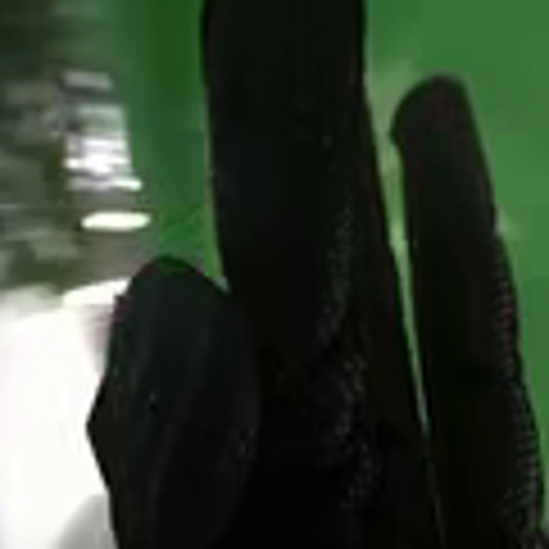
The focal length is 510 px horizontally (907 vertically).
For point x=183, y=156 versus point x=70, y=188, the deeper object is point x=70, y=188.
The z-distance from the camera to point x=29, y=297 is 9.8 feet.
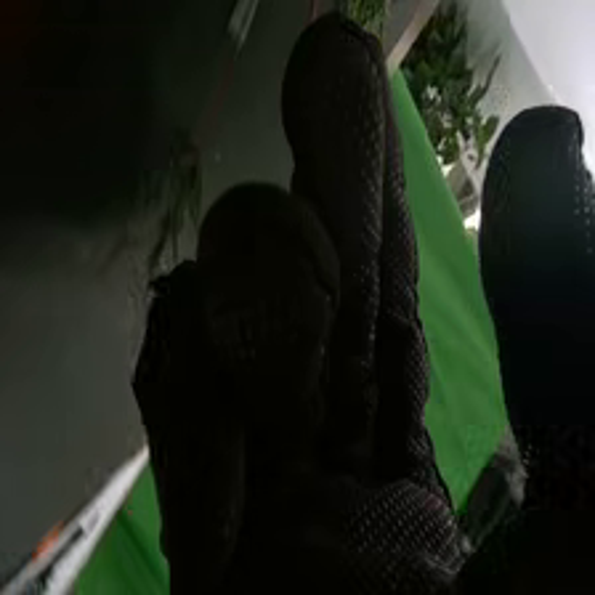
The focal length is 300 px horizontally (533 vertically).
For point x=450, y=343 versus point x=86, y=181, the deeper object is point x=450, y=343.
The z-distance from the camera to point x=482, y=391 is 4.6 feet.
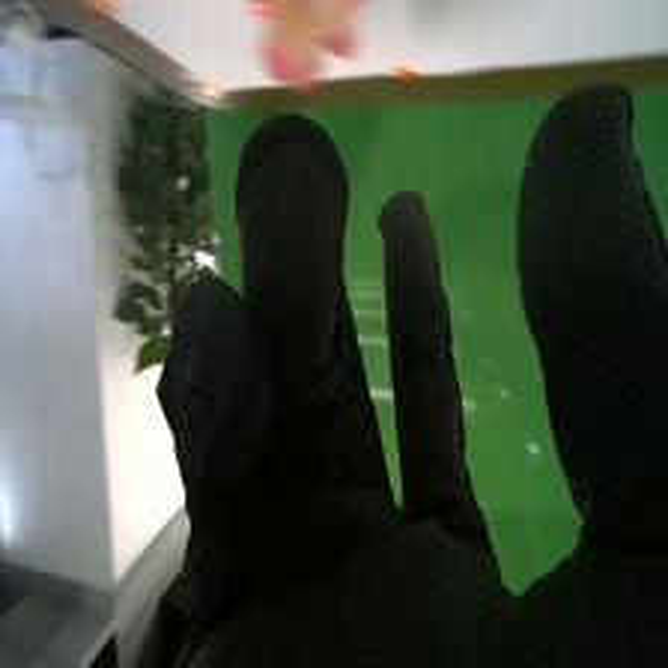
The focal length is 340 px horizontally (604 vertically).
For point x=222, y=254 versus point x=126, y=177, the deeper object is point x=126, y=177.
The z-distance from the camera to point x=90, y=308 is 7.9 feet.
